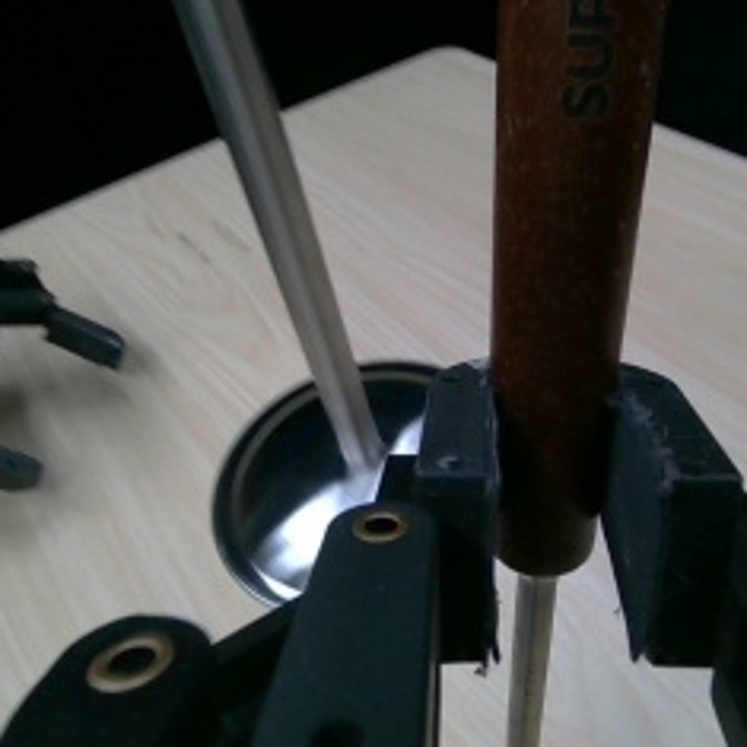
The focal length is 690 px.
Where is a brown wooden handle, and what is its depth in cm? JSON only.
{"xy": [580, 30], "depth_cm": 6.8}
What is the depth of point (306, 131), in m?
0.582
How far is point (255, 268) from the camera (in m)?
0.456
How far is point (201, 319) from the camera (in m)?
0.425
